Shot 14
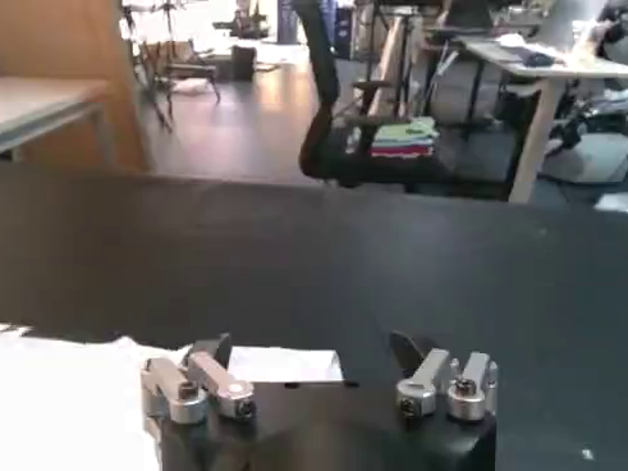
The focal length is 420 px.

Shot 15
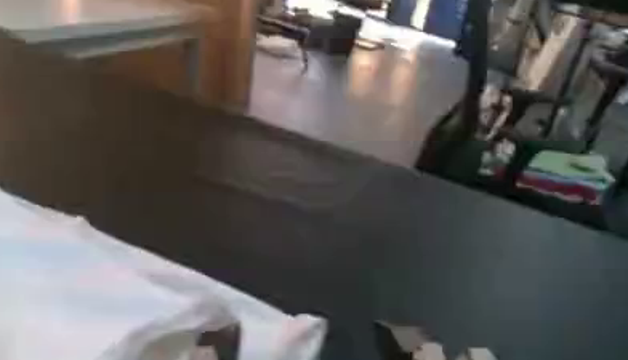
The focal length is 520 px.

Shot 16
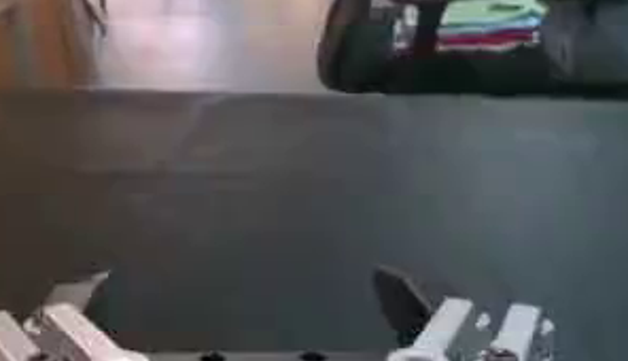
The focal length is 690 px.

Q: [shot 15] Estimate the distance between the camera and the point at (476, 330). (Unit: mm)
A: 319 mm
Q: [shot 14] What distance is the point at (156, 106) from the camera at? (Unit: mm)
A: 3894 mm
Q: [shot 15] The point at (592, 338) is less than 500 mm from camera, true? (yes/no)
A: Yes
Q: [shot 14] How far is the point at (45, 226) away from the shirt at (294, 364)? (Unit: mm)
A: 374 mm
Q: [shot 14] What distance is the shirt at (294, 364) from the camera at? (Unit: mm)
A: 316 mm
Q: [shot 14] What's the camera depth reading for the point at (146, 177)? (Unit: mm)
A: 612 mm
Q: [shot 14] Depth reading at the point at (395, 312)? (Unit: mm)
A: 374 mm
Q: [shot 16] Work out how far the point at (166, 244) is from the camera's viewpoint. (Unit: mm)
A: 452 mm
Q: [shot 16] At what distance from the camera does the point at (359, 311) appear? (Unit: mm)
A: 398 mm
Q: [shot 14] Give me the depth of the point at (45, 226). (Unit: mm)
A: 489 mm
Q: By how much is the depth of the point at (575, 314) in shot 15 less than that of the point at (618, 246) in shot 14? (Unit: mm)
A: 116 mm
